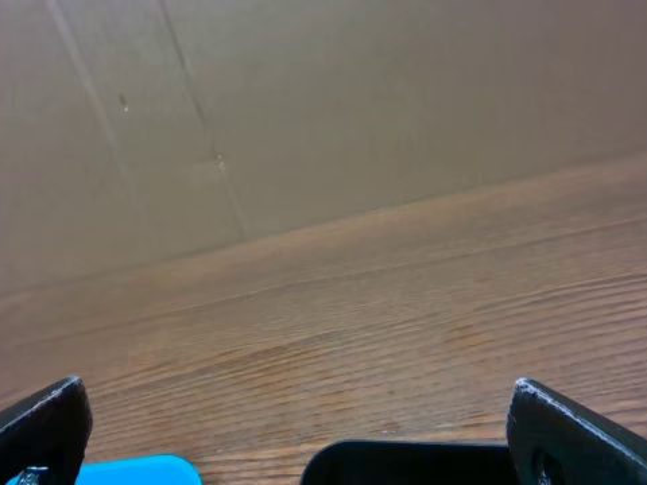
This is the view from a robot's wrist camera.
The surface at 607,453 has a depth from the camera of 68 millimetres.
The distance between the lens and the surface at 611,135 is 583 millimetres.
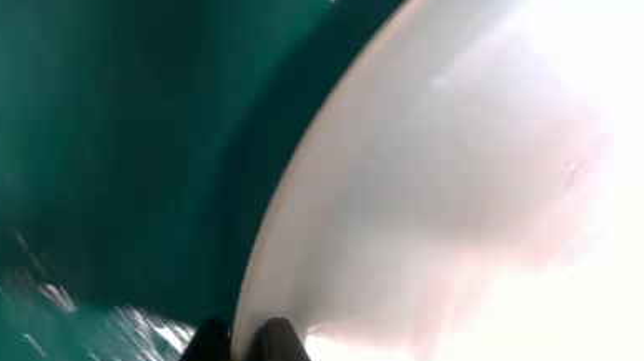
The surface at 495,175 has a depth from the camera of 97 millimetres.
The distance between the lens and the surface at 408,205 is 98 millimetres.
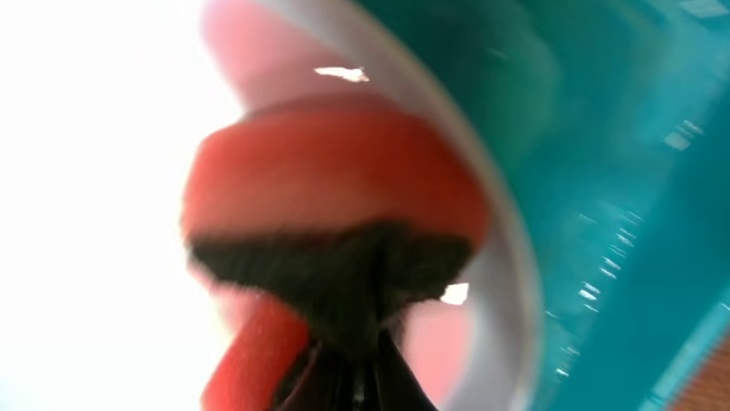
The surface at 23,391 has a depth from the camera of 142 millimetres.
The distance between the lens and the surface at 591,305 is 99 millimetres.
